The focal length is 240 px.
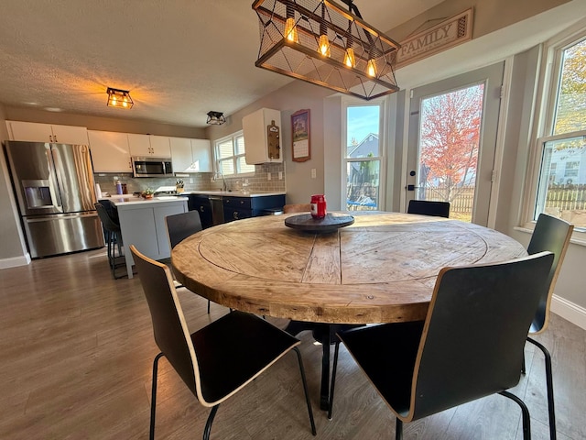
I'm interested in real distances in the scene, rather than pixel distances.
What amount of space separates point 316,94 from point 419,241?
2545 millimetres

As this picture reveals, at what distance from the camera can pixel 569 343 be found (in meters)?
1.49

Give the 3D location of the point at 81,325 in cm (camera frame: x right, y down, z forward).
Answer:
(-165, 83, 185)

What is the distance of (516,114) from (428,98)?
2.60 feet

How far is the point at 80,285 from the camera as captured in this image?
2.61 m

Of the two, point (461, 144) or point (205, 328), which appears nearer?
point (205, 328)

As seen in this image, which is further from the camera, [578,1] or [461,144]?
[461,144]

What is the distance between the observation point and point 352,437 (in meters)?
1.00

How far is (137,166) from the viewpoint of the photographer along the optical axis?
4.71 metres

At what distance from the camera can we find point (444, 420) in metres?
1.05

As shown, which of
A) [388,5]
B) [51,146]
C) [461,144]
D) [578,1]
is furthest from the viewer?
[51,146]

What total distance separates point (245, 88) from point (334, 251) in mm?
3300

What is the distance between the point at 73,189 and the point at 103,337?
3.32 metres

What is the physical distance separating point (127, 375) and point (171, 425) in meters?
0.50

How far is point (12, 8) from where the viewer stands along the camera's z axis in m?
1.75

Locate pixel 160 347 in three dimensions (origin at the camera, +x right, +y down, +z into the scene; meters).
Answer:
(-0.47, 0.46, 0.85)

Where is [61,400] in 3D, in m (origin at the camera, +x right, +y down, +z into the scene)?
(-1.19, 0.93, 1.22)

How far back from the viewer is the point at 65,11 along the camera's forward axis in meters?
1.81

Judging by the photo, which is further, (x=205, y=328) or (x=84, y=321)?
(x=84, y=321)

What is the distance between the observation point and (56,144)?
3.62 m

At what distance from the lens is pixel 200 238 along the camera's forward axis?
1.29 m

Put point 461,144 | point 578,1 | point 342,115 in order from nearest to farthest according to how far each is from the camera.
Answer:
point 578,1, point 461,144, point 342,115

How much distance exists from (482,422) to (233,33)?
3.14 meters
